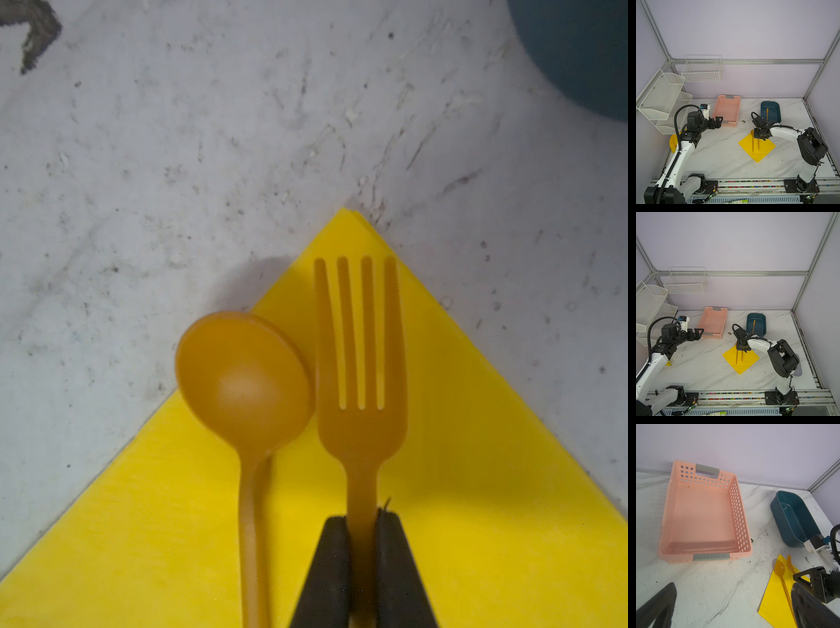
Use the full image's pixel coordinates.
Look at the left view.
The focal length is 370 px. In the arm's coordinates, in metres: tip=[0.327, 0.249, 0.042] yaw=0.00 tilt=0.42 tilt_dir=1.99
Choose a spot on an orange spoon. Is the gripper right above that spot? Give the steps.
Orange spoon: pixel (245, 379)
Spot straight below the gripper: (366, 488)
Error right in the picture ≈ -0.032 m
Error up in the picture ≈ 0.034 m
Picture right, in the arm's axes = (cos(yaw), sin(yaw)) = (cos(0.00), sin(0.00)) = (1.000, 0.000)
Picture up, in the arm's axes = (-sin(yaw), cos(yaw)) = (0.000, 1.000)
Move = error right · picture right + error up · picture up = -0.032 · (1.000, 0.000) + 0.034 · (0.000, 1.000) = (-0.032, 0.034) m
Target = tip + move = (0.327, 0.249) + (-0.032, 0.034) = (0.295, 0.283) m
Distance to move = √((-0.032)² + 0.034²) = 0.047 m
Lined up (within 0.02 m)? 0.047 ≥ 0.02, so no
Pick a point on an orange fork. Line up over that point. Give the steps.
Orange fork: pixel (363, 433)
Spot straight below the gripper: (366, 488)
Error right in the picture ≈ 0.003 m
Error up in the picture ≈ 0.026 m
Picture right, in the arm's axes = (cos(yaw), sin(yaw)) = (cos(0.00), sin(0.00)) = (1.000, 0.000)
Picture up, in the arm's axes = (-sin(yaw), cos(yaw)) = (0.000, 1.000)
Move = error right · picture right + error up · picture up = 0.003 · (1.000, 0.000) + 0.026 · (0.000, 1.000) = (0.003, 0.026) m
Target = tip + move = (0.327, 0.249) + (0.003, 0.026) = (0.330, 0.275) m
Distance to move = √(0.003² + 0.026²) = 0.026 m
Lined up to begin with (within 0.02 m)? 0.026 ≥ 0.02, so no
